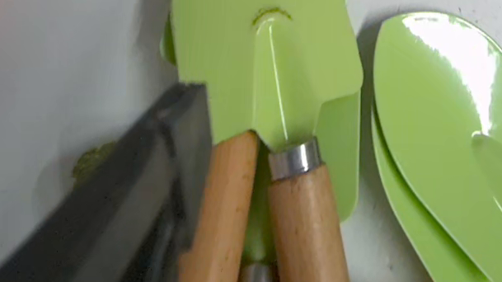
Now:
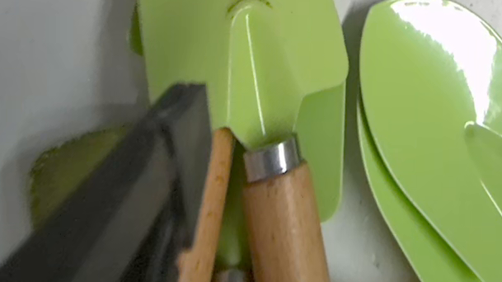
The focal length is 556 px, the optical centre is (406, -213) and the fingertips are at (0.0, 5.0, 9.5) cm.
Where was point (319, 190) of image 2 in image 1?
[337, 191]
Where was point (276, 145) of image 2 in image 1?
[298, 147]
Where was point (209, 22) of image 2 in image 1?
[236, 33]
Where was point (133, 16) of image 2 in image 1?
[166, 28]
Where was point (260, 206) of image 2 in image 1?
[283, 203]
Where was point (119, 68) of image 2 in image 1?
[152, 76]
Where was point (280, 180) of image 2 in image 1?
[302, 178]
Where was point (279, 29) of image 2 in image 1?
[299, 40]
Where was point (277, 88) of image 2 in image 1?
[298, 95]
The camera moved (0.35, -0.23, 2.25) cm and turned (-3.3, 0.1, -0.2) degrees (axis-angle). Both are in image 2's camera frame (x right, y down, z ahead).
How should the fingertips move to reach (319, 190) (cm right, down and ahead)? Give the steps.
Same point in image 1: (337, 191)
Lens distortion: small
Without the rotation = (337, 191) rotated by (3.3, -0.1, 0.2) degrees = (337, 144)
Parallax in y = 144 - 190 = -46 px
Pixels from centre = 144 - (-213) = 357 px
Depth = (focal length * move down - pixels from centre * move ahead) / parallax = (556 * (-0.23) - 357 * 2.25) / (-46) = (-127.88 - 803.25) / (-46) = -931.13 / (-46) = 20.2 cm
Right of the camera ≈ -3.2 cm
Down from the camera ≈ 13.8 cm
From the fingertips = (right, down, depth) - fingertips = (-3.2, 13.8, 20.2) - (0.0, 5.0, 9.5) = (-3.2, 8.8, 10.7) cm
If I closed now, would that point be between the fingertips? no
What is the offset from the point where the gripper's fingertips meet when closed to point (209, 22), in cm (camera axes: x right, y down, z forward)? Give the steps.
Same point in image 1: (236, 33)
Lens distortion: small
Without the rotation = (236, 33) rotated by (3.3, -0.1, 0.2) degrees = (238, -5)
Parallax in x = 238 - 209 = 29 px
Pixels from centre = 238 - 406 = -168 px
Depth = (focal length * move right - pixels from centre * move ahead) / parallax = (556 * 0.35 - (-168) * 2.25) / 29 = (194.6 - (-378)) / 29 = 572.6 / 29 = 19.7 cm
Right of the camera ≈ -7.0 cm
Down from the camera ≈ 7.9 cm
From the fingertips = (right, down, depth) - fingertips = (-7.0, 7.9, 19.7) - (0.0, 5.0, 9.5) = (-7.0, 2.9, 10.2) cm
If I closed now, would that point be between the fingertips? no
